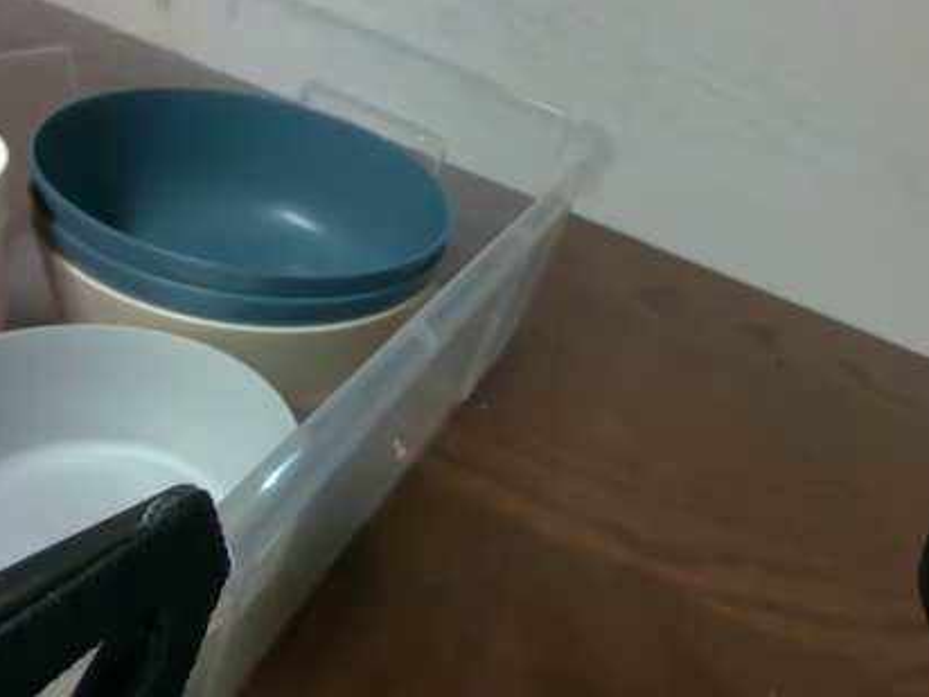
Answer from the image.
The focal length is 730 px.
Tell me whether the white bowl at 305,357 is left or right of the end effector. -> Left
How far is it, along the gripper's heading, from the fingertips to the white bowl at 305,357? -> Approximately 17.2 centimetres
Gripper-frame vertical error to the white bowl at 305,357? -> 7.0 centimetres down
